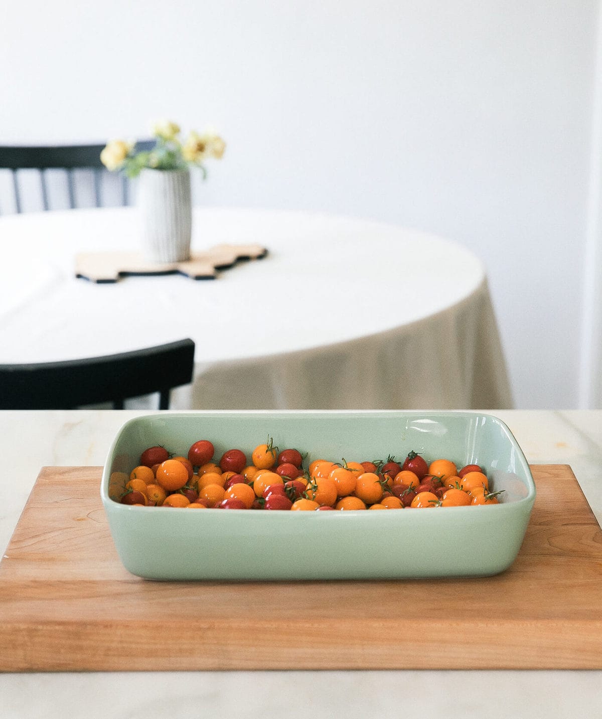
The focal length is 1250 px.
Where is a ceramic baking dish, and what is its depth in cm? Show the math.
Position in the image: (323, 530)
Edges: (104, 505), (532, 498)
Apparent span = sqrt((532 - 104)^2 + (505 - 498)^2) = 428 px
Physical span ≈ 35.6 cm
Depth = focal length * physical span / apparent span = 1250 * 35.6 / 428 = 104.0 cm
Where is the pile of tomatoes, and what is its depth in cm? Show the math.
Position in the image: (300, 480)
Edges: (130, 477), (498, 492)
Apparent span = sqrt((498 - 130)^2 + (492 - 477)^2) = 368 px
Physical span ≈ 32.3 cm
Depth = focal length * physical span / apparent span = 1250 * 32.3 / 368 = 109.7 cm
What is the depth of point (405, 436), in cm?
113.1
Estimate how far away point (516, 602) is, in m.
1.029
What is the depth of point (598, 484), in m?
1.189
